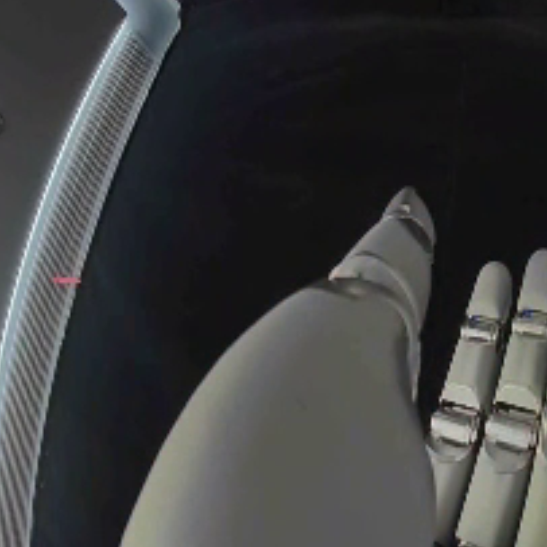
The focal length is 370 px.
Query: Give me the range from the camera to the spot at pixel column 95, row 219. Report lengths in m.
Result: 1.390
Query: What is the true 3D distance from the spot at pixel column 95, row 219 to the spot at pixel column 219, row 200? Report lengths in m.
Result: 0.715
Query: distance camera the spot at pixel column 437, row 44
Report lengths in m.
Result: 0.706
Query: Camera-to-spot at pixel column 141, row 359 range? Report lengths in m.
Result: 0.947
